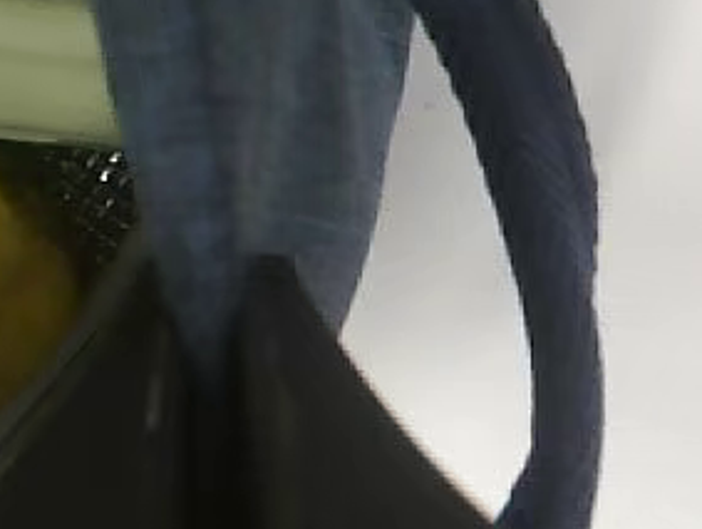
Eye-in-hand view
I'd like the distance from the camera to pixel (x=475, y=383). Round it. Approx. 31 cm
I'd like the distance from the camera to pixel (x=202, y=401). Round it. Approx. 10 cm
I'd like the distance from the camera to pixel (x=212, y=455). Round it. Approx. 10 cm
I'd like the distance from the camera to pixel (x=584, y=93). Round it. Approx. 31 cm
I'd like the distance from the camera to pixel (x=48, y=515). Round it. Approx. 8 cm
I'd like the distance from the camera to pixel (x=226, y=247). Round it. Approx. 10 cm
